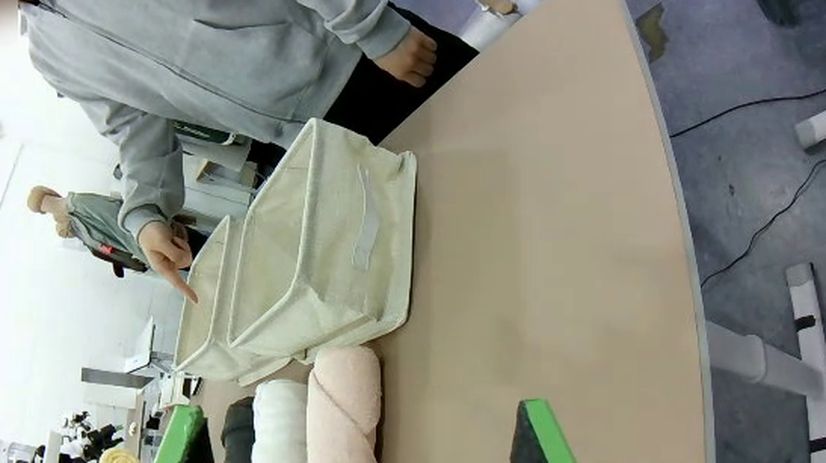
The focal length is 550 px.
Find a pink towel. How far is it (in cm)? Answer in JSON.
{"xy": [346, 376], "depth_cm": 55.4}
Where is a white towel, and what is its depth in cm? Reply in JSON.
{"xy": [278, 456], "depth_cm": 64.6}
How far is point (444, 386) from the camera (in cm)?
49.2
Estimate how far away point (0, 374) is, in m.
4.107
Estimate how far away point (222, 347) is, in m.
0.784
